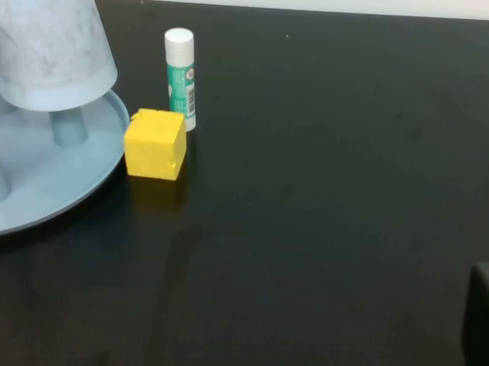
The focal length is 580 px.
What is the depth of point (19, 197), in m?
0.33
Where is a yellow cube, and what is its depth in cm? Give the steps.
Location: (154, 137)
Edges: (151, 176), (159, 111)
Apparent size = √((159 - 151)² + (176 - 111)²) = 65 px
Real size ≈ 4.1 cm
Distance from the camera = focal length × real size / apparent size = 580 × 4.1 / 65 = 36.6 cm
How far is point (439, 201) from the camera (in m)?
0.35
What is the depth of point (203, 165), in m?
0.36
